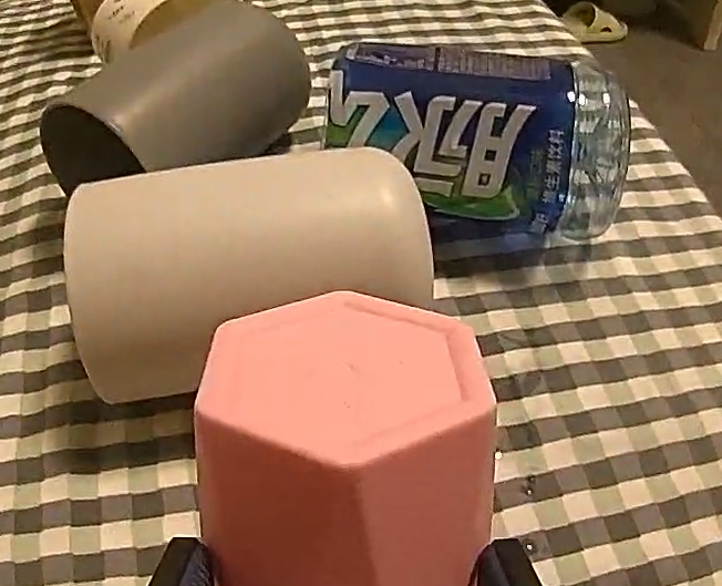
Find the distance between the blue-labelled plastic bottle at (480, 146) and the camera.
About 0.234m
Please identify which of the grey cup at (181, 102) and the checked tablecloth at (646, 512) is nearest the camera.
The checked tablecloth
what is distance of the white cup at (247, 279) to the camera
About 0.184m
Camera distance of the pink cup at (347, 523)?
About 0.096m
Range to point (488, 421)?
About 0.104m
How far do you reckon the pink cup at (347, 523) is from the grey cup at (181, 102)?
About 0.190m
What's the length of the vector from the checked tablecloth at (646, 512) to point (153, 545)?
About 0.155m
